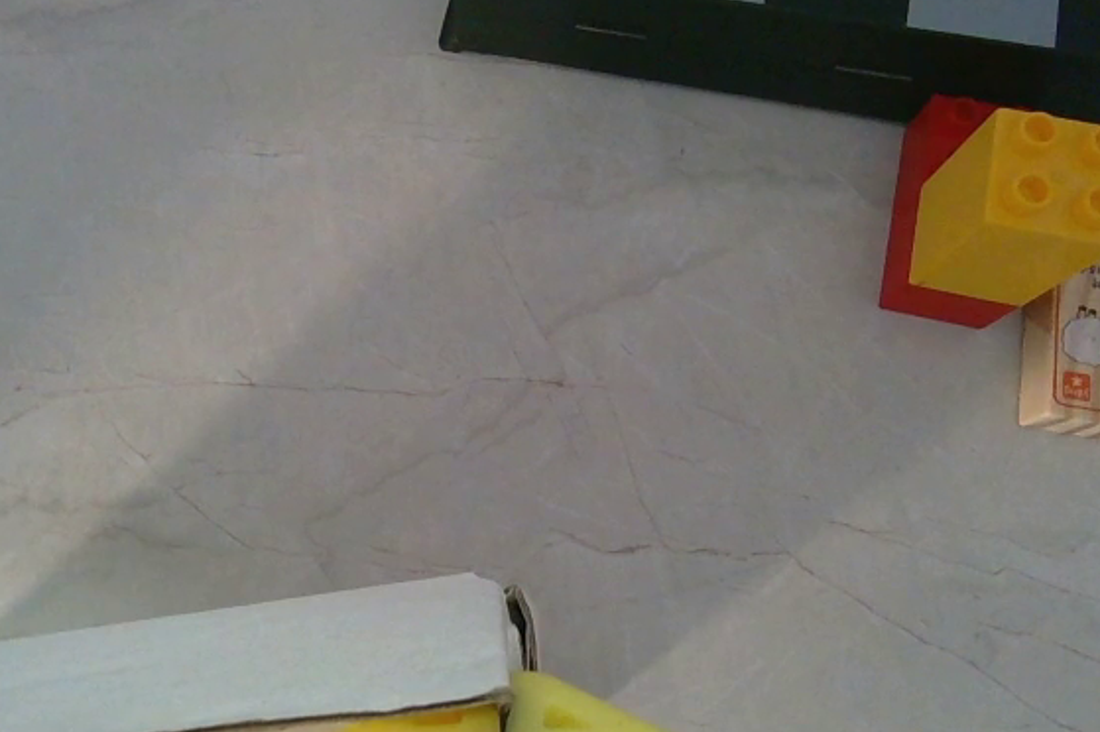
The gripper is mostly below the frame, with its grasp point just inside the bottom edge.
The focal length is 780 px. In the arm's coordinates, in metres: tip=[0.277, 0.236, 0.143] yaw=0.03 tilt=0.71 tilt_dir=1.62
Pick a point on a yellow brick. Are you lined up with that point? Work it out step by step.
Yellow brick: at (1020, 209)
Where the gripper would land, going straight down: (511, 666)
Offset right in the image ≈ 0.123 m
Offset up in the image ≈ 0.104 m
Image right, in the arm's axes = (cos(yaw), sin(yaw)) = (cos(0.03), sin(0.03)) = (1.000, 0.030)
Image up, in the arm's axes = (-sin(yaw), cos(yaw)) = (-0.030, 1.000)
Move = offset right × image right + offset up × image up = 0.123 × (1.000, 0.030) + 0.104 × (-0.030, 1.000) = (0.120, 0.108) m
Target = tip + move = (0.277, 0.236) + (0.120, 0.108) = (0.397, 0.344) m
Distance to move = √(0.120² + 0.108²) = 0.161 m
Lined up (within 0.02 m)? 0.161 ≥ 0.02, so no
